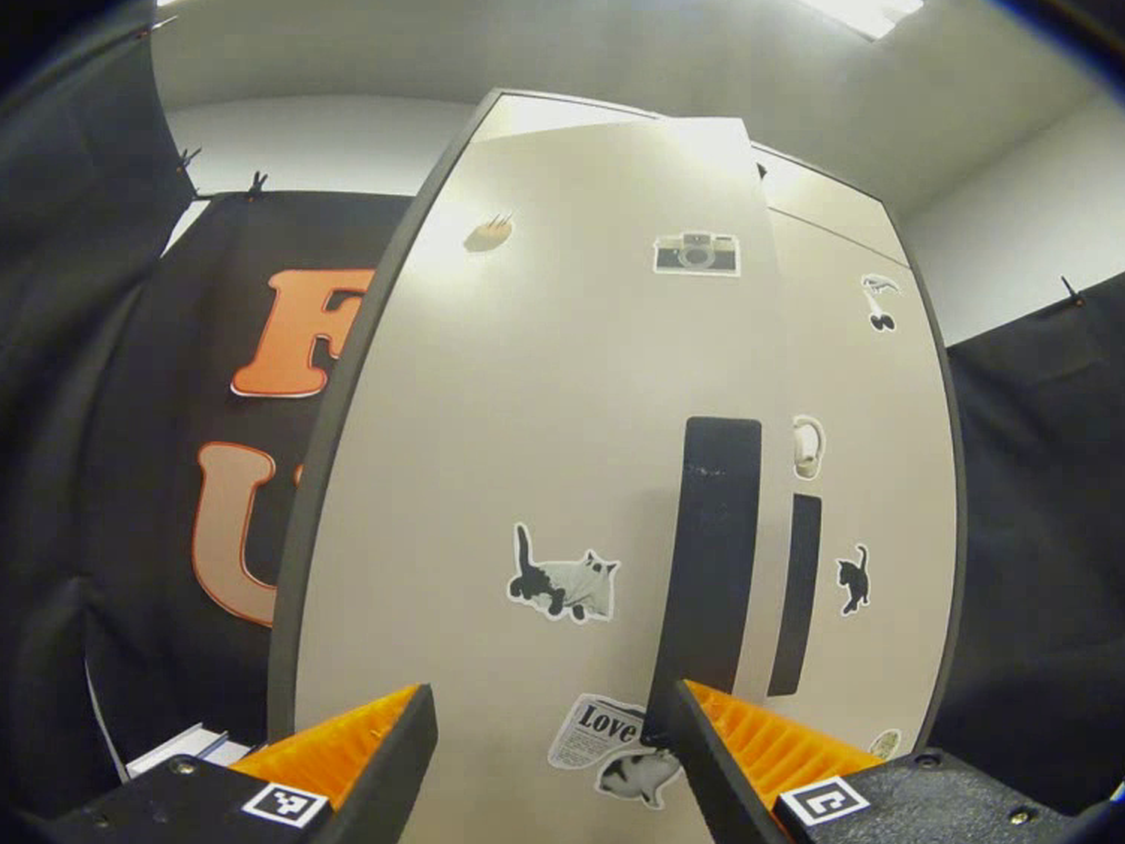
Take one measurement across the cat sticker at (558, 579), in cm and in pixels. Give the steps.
Real size: about 5.4 cm
Opposite edges: (516, 564), (614, 601)
Size in the image = sqrt((614 - 516)^2 + (601 - 564)^2) = 105 px
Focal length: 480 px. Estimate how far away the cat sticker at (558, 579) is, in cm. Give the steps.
Depth = focal length * real size / size in the image = 480 * 5.4 / 105 = 24.7 cm
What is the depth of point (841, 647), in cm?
25.2
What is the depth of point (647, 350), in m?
0.257
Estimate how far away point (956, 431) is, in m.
0.320
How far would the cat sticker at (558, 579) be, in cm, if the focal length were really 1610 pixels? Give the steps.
Depth = focal length * real size / size in the image = 1610 * 5.4 / 105 = 82.8 cm
